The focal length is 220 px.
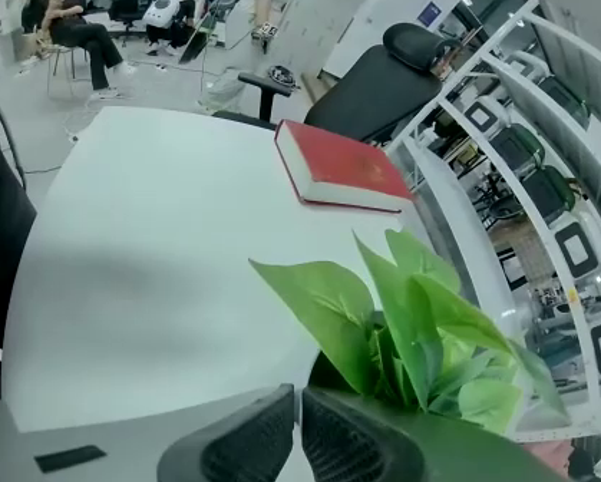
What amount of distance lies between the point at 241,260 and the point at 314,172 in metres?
0.176

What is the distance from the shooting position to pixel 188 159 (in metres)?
0.305

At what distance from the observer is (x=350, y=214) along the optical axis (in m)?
0.400

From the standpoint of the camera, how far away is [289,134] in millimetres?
383

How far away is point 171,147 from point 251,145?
0.140m

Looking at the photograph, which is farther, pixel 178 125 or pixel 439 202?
pixel 439 202

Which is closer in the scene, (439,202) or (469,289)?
(439,202)

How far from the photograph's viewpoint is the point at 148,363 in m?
0.151

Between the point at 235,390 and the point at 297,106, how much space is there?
284.8cm

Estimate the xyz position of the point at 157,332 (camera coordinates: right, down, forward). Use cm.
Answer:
(-13.8, 8.2, 17.0)

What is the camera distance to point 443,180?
1435 millimetres

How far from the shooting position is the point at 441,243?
1778 millimetres

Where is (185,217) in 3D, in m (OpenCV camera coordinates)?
(-0.141, -0.033, 0.252)

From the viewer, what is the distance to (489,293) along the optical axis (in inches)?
37.39

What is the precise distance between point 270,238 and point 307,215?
0.085 metres

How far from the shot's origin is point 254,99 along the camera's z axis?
2.244 m

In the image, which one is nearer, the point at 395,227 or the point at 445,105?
the point at 395,227

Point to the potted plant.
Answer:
(410,320)
